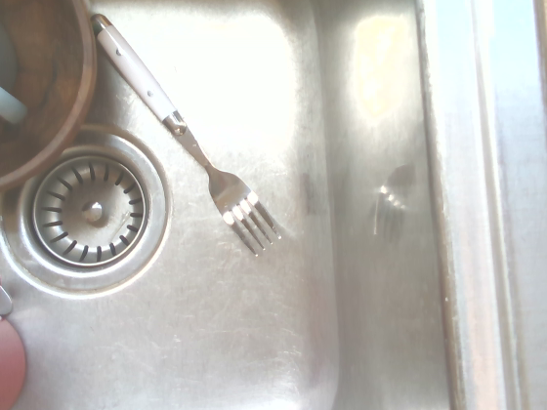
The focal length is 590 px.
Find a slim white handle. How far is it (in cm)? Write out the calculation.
Position in the image: (118, 49)
Endpoints: (102, 29), (167, 115)
Span in the image = √((167 - 102)² + (115 - 29)²) = 108 px
Real span ≈ 7.1 cm
Distance = focal length × real span / span in the image = 590 × 7.1 / 108 = 38.8 cm
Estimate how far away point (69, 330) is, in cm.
40.9
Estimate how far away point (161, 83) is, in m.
0.414
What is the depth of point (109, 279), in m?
0.412
